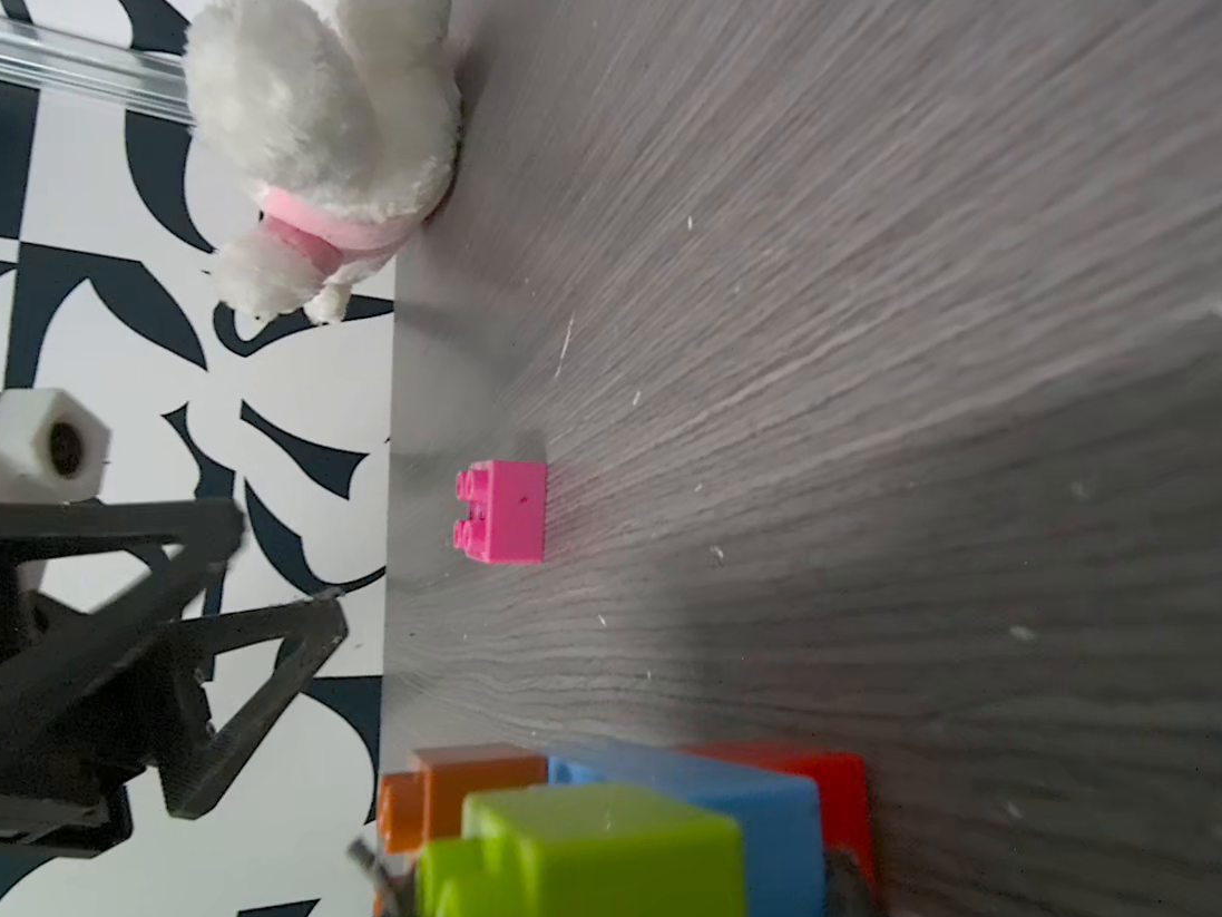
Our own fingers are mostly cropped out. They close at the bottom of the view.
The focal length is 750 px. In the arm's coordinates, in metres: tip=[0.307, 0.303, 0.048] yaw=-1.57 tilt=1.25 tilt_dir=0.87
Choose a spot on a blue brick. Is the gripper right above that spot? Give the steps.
Blue brick: at (782, 828)
Going straight down, the gripper lands at: (869, 858)
Error right in the picture: about 0.017 m (as if seen from straight overhead; perspective puts the point's pixel left of the landing spot)
Error up in the picture: about 0.010 m
Picture right, in the arm's axes = (cos(yaw), sin(yaw)) = (cos(-1.57), sin(-1.57)) = (0.001, -1.000)
Picture up, in the arm's axes = (-sin(yaw), cos(yaw)) = (1.000, 0.001)
Move = error right * picture right + error up * picture up = 0.017 * (0.001, -1.000) + 0.010 * (1.000, 0.001) = (0.010, -0.017) m
Target = tip + move = (0.307, 0.303) + (0.010, -0.017) = (0.317, 0.286) m
Length of the move = sqrt(0.010^2 + (-0.017)^2) = 0.01972 m
Lined up (within 0.02 m)? 0.01972 < 0.02, so yes
